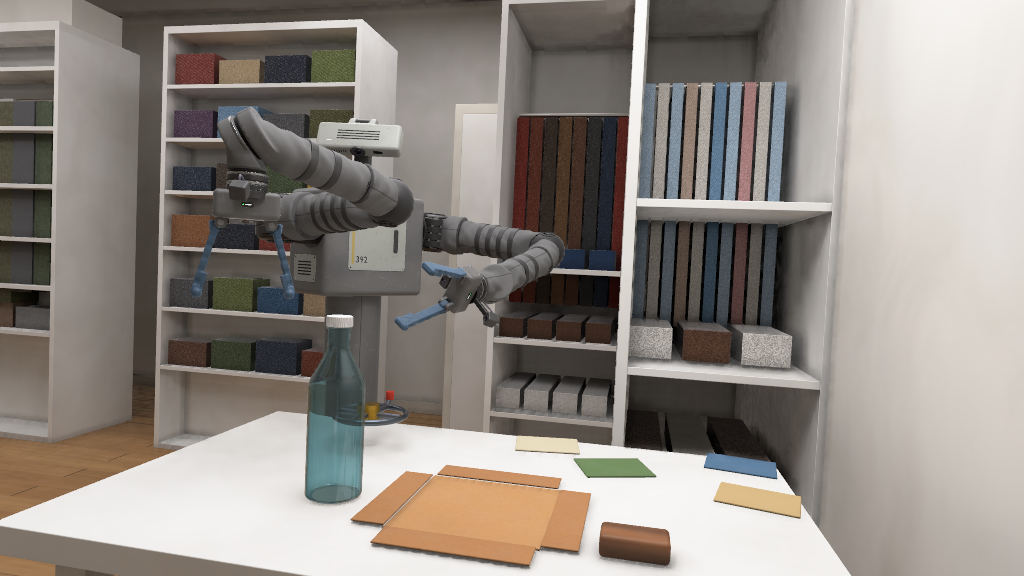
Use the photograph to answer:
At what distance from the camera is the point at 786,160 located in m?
2.061

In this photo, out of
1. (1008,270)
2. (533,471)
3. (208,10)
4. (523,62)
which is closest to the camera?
(1008,270)

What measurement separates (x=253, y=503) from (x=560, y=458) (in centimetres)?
55.4

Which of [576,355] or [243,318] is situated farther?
[243,318]

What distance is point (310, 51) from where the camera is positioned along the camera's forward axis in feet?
11.268

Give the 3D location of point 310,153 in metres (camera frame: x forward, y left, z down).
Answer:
(1.051, 0.344, -0.230)

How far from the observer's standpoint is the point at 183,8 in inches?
188.62

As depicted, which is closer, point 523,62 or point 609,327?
point 609,327

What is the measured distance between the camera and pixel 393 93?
358.5 centimetres

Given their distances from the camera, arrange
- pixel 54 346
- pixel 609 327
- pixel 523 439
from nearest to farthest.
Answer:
pixel 523 439
pixel 609 327
pixel 54 346

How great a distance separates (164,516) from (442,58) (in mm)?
4127

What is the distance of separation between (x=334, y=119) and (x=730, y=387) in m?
2.398

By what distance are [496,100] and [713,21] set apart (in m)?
2.025

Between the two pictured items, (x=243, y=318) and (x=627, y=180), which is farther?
(x=243, y=318)

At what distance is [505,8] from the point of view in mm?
2679

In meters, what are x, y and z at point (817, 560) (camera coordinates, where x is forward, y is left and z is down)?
(0.812, -0.404, 0.360)

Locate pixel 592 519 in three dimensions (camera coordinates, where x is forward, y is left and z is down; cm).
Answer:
(91.1, -11.9, 34.3)

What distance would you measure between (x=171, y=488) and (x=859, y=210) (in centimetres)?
147.5

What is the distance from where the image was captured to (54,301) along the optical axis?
11.274ft

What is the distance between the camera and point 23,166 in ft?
11.559

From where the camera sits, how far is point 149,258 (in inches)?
197.65

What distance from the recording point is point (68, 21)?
3516mm

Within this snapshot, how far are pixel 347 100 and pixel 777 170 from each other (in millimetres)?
2363
